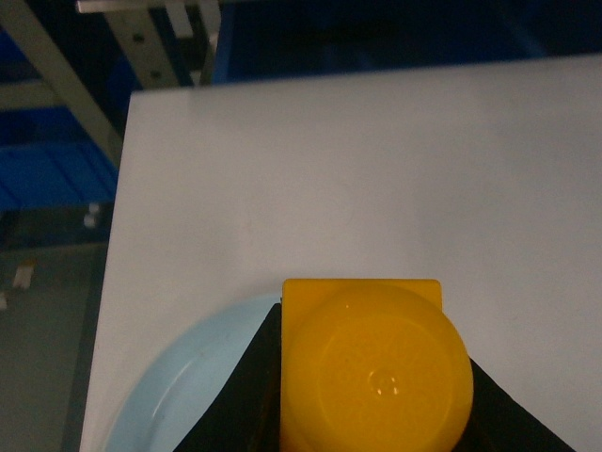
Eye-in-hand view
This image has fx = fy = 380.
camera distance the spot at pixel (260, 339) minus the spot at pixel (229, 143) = -21.0 centimetres
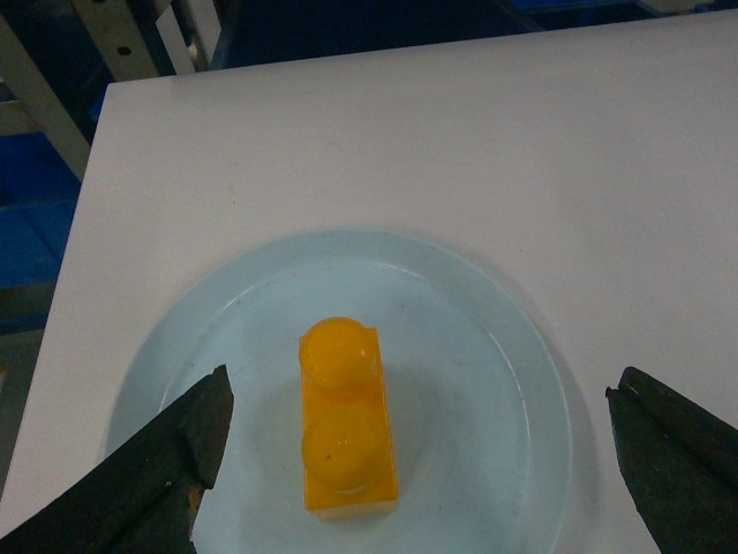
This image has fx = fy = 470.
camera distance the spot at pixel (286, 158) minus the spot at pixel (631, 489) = 20.4 centimetres
